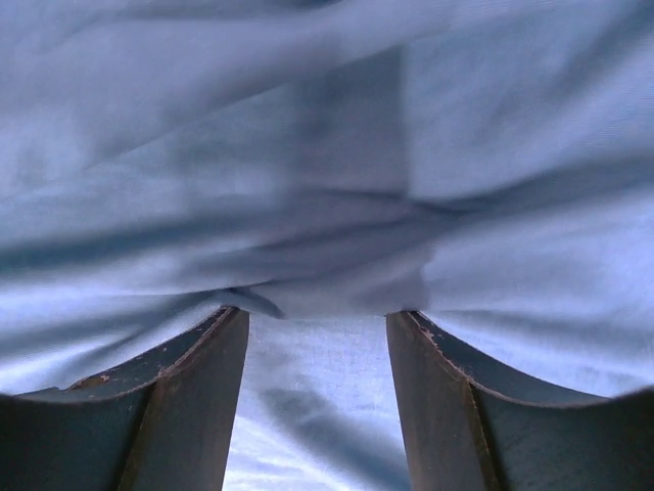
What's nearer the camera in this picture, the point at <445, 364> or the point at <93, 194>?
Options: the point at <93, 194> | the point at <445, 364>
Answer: the point at <445, 364>
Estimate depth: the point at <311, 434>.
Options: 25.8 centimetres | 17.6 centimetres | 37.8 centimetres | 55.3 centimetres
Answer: 17.6 centimetres
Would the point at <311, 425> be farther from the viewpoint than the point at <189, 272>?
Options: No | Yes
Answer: Yes
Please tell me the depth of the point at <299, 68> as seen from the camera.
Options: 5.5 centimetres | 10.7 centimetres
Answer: 10.7 centimetres
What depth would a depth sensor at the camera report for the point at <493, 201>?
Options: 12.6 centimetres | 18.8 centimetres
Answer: 12.6 centimetres
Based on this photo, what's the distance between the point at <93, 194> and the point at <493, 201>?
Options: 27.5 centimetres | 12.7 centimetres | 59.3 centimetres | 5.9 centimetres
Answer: 12.7 centimetres
